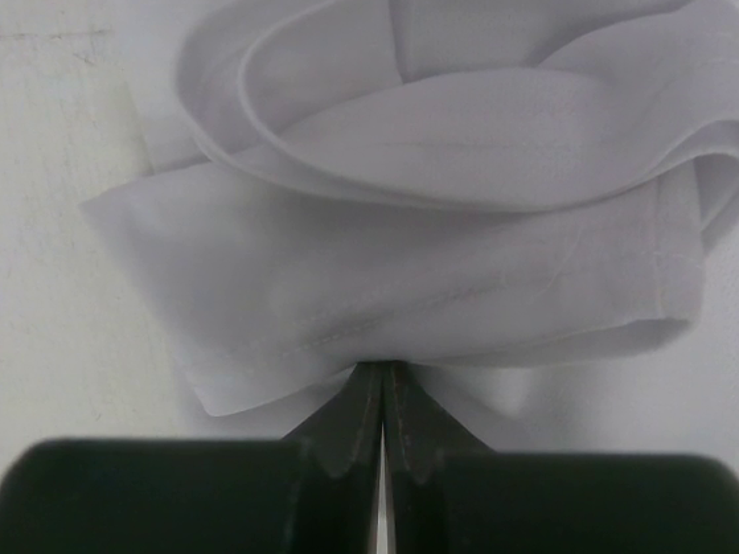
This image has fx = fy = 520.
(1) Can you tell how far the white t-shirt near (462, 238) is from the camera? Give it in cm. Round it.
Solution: About 14 cm from the camera.
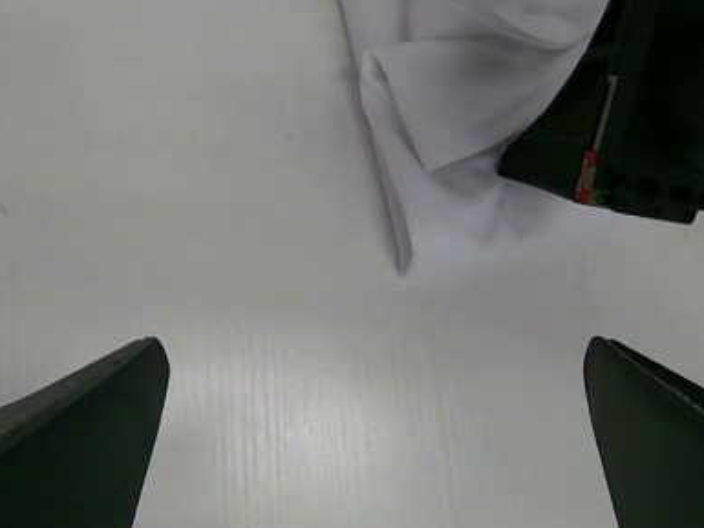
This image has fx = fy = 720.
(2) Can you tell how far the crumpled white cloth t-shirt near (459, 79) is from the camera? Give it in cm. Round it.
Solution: About 37 cm from the camera.
